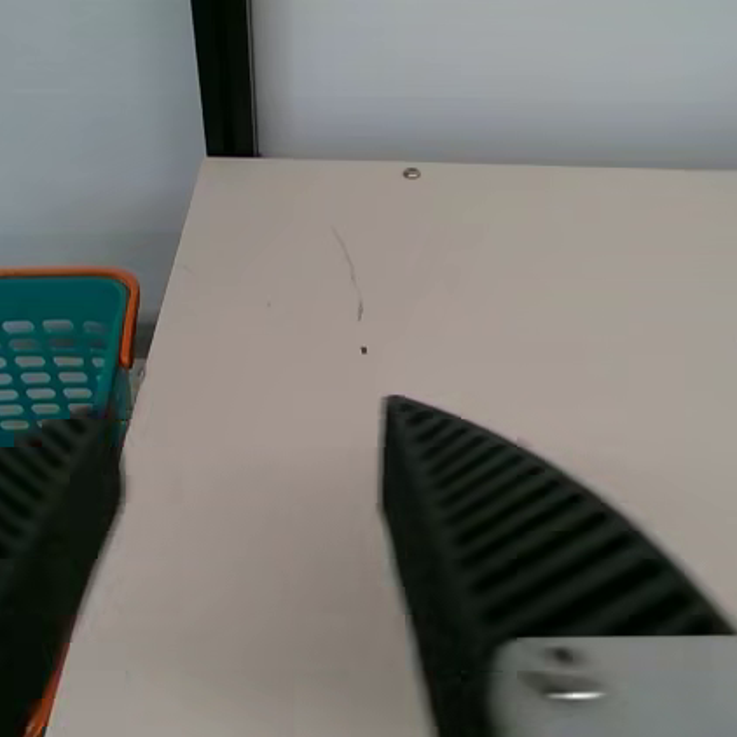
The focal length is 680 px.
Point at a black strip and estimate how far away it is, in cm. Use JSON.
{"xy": [236, 74], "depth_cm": 51.4}
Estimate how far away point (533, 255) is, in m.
0.471
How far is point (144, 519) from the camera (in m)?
0.334
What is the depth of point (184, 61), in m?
0.547
